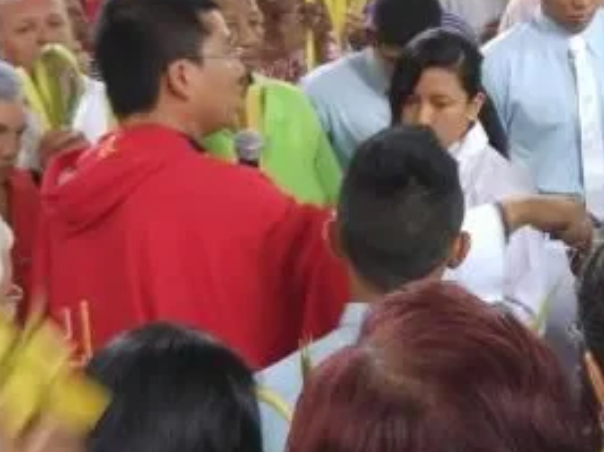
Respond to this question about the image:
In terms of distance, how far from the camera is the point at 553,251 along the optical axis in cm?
268

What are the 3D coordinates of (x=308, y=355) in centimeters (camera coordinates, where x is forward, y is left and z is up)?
(195, -1, -18)

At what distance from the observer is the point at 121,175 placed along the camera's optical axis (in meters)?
2.50

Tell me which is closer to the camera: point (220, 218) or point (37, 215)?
point (220, 218)

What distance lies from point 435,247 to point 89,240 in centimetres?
76

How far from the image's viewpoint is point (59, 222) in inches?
102

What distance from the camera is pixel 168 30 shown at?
2.52m

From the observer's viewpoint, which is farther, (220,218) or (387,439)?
(220,218)

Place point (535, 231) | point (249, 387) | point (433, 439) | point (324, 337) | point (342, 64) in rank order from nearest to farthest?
point (433, 439) < point (249, 387) < point (324, 337) < point (535, 231) < point (342, 64)

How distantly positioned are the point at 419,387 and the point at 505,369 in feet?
0.25

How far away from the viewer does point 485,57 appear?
375cm

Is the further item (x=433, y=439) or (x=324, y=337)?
(x=324, y=337)

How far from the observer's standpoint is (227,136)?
3.17 metres

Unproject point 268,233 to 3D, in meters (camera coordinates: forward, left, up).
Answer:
(2.47, 0.06, -0.01)

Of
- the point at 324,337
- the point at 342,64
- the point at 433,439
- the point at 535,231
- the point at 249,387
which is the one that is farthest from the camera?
the point at 342,64

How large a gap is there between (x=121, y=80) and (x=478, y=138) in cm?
85

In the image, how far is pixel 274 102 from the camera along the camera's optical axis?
3.29 m

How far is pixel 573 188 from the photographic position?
369 cm

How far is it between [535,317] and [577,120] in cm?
136

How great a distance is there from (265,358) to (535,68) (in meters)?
1.44

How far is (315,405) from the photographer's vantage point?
1138 mm

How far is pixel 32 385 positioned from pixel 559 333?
5.03 feet

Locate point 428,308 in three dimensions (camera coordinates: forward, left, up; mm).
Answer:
(1192, -106, -69)
